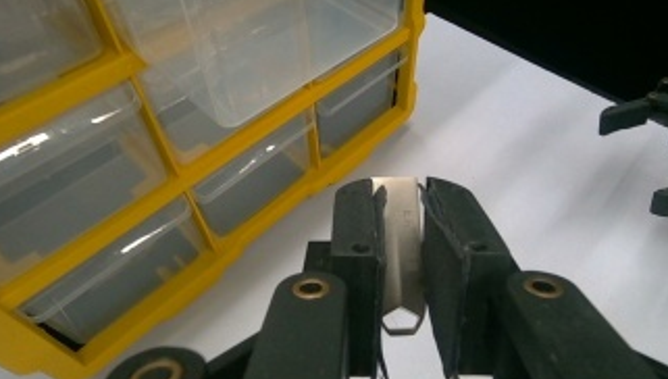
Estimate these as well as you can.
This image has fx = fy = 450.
(1) Okay, the small metal blade at (400,263) versus point (654,250): which one's closer to the camera? Use a full sentence.
Solution: In the depth comparison of the small metal blade at (400,263) and point (654,250), the closer one is the small metal blade at (400,263).
(2) Point to the yellow drawer organizer, then give the depth in centimetres.
Solution: (161,150), 28.3 centimeters
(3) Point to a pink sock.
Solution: There isn't a pink sock in this view.
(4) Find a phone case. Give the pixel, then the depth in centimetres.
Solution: I can't tell, because I don't see any phone case.
